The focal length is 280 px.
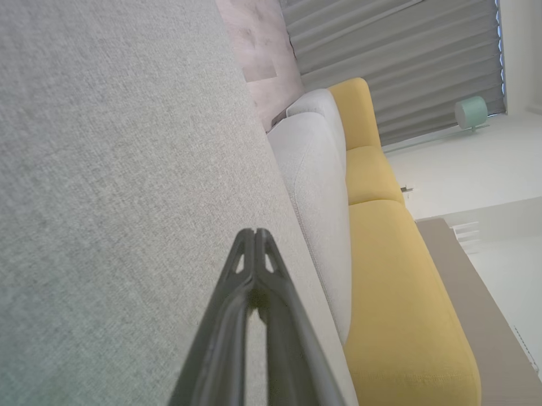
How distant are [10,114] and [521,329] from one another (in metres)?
1.86

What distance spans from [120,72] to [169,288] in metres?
0.12

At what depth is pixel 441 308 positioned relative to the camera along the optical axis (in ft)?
2.98

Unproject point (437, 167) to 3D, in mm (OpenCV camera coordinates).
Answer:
(1472, -311, 2541)

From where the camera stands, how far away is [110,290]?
0.373ft

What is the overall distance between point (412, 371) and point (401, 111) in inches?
128.42

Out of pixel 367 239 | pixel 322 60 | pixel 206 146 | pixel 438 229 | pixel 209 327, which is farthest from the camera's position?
pixel 322 60

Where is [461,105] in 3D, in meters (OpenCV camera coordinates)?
(1.880, -0.968, 2.840)

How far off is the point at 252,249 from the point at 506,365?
1279 millimetres

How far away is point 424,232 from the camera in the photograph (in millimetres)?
1767

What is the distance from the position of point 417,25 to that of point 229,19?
2509 millimetres

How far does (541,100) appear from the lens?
9.767 ft

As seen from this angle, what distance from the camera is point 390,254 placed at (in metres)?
1.20

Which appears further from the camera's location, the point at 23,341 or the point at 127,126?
the point at 127,126

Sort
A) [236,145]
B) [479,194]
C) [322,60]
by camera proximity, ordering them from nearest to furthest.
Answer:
[236,145] < [479,194] < [322,60]

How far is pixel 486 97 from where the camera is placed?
3.17 m

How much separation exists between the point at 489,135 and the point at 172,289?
11.598 feet

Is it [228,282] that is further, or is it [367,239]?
[367,239]

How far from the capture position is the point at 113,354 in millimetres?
109

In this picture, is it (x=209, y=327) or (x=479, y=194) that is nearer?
(x=209, y=327)

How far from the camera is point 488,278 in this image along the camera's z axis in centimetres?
161.2

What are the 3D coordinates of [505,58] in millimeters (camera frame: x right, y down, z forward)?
(2458, -1521, 2991)

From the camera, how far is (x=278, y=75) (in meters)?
2.26
